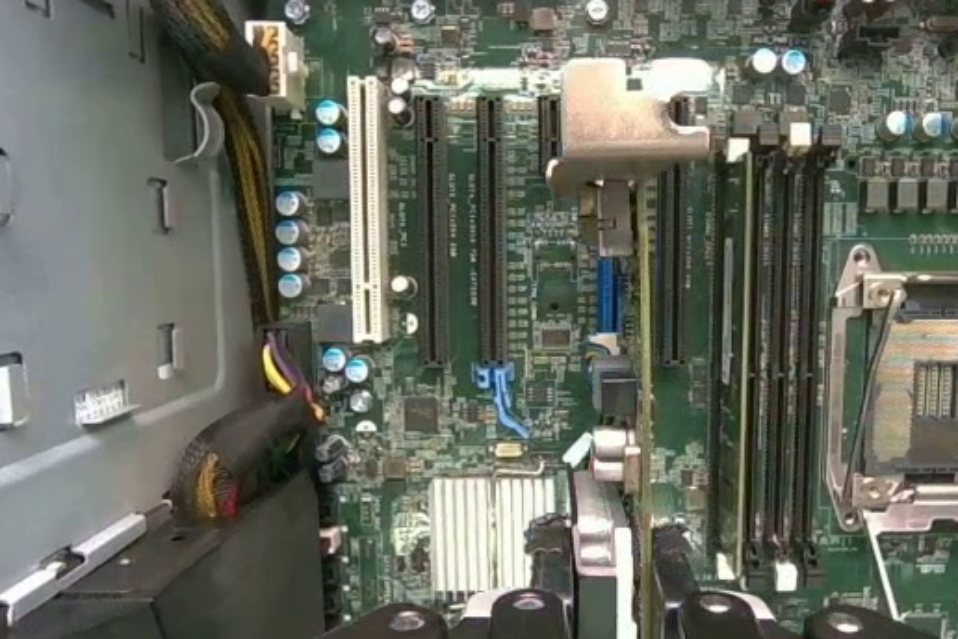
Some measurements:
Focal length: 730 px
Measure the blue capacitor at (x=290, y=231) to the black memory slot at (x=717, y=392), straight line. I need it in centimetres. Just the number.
15.5
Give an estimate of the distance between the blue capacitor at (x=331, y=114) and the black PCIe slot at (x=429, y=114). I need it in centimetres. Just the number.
3.2
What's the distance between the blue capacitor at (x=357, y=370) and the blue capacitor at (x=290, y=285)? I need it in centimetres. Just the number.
3.6
